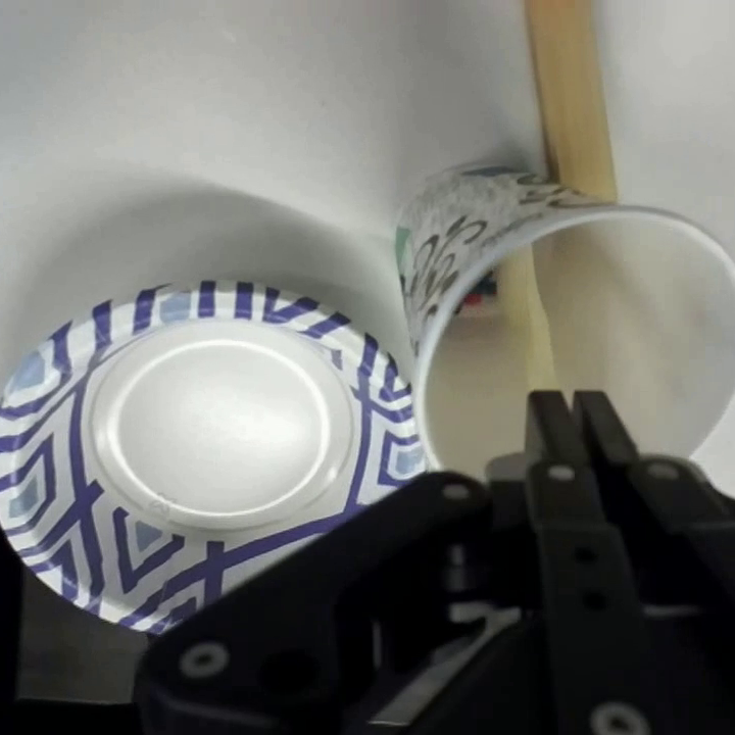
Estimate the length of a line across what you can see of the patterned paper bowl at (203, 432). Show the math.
Real size ≈ 13.9 cm
Edges: (10, 541), (356, 330)
Size in pixels = √((356 - 10)² + (541 - 330)²) = 405 px
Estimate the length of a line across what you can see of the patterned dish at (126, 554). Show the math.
Real size ≈ 13.8 cm
Edges: (10, 540), (356, 330)
Size in pixels = √((356 - 10)² + (540 - 330)²) = 405 px
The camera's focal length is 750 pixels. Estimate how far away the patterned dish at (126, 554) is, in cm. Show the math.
Depth = focal length · real size / size in pixels = 750 · 13.8 / 405 = 25.6 cm
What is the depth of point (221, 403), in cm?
28.8
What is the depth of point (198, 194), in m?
0.26
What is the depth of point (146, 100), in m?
0.24
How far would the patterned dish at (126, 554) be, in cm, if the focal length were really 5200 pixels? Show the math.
Depth = focal length · real size / size in pixels = 5200 · 13.8 / 405 = 177.2 cm
